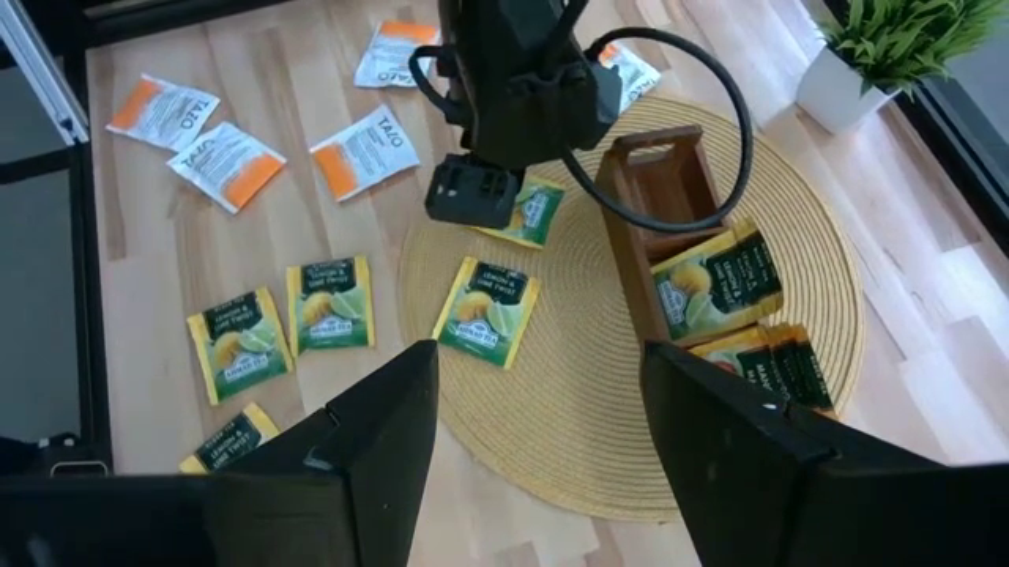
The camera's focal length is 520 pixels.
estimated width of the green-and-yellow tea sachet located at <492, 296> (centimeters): 6.4
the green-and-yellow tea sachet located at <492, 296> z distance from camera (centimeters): 40.7
